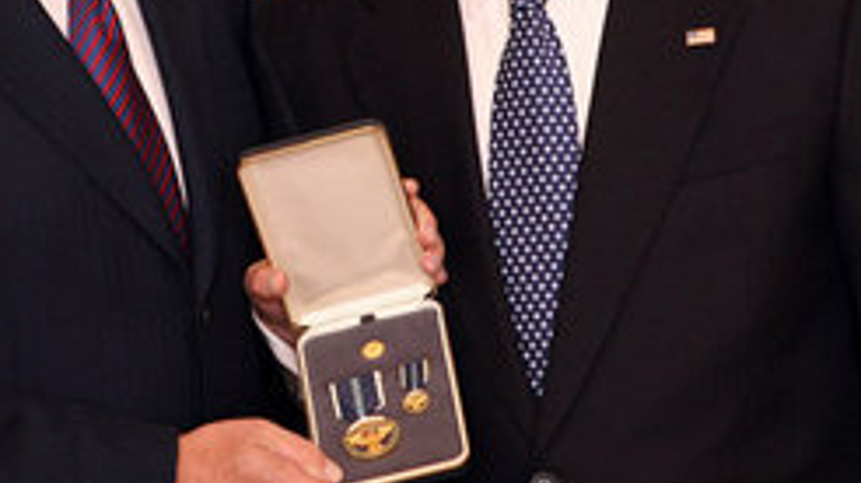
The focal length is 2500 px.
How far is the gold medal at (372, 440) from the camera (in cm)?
206.2
